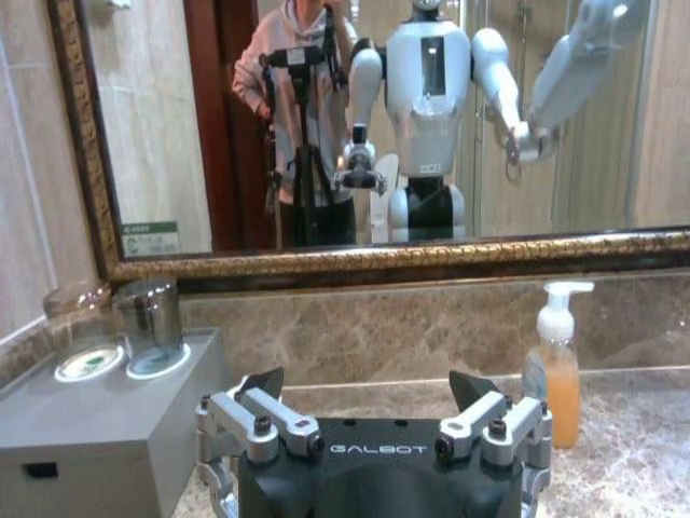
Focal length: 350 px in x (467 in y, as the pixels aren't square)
viewer distance to the point at (580,276): 51.9 cm
the soap bottle near (554,368) camera range: 42.7 cm
the point at (142,152) distance to camera: 83.8 cm
closest to lens, the point at (70,451) or the point at (140,368): the point at (70,451)
distant one of the point at (540,177), the point at (99,255): the point at (540,177)
the point at (540,177) ↔ the point at (99,255) distance: 275.3 cm
the point at (609,460) camera distance: 40.9 cm
